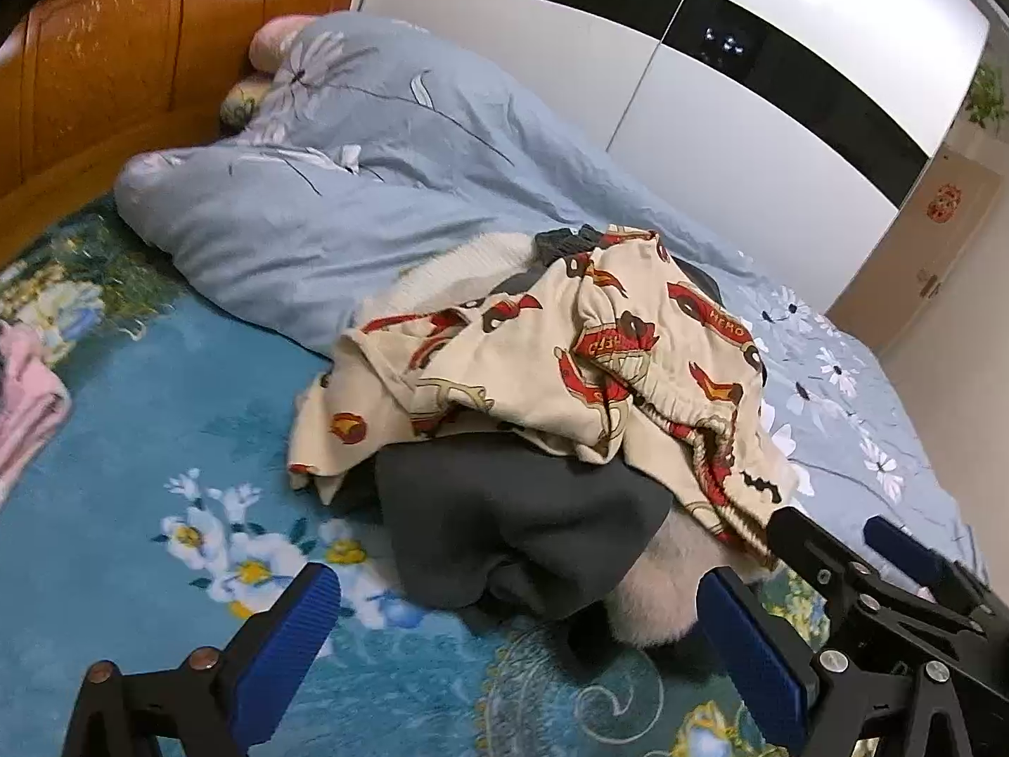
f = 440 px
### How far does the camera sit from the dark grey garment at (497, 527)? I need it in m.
0.251 m

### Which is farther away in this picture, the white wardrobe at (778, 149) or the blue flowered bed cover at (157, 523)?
the white wardrobe

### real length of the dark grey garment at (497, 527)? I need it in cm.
17.6 cm

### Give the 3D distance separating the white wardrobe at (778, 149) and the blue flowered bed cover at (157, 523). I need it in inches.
67.4 in

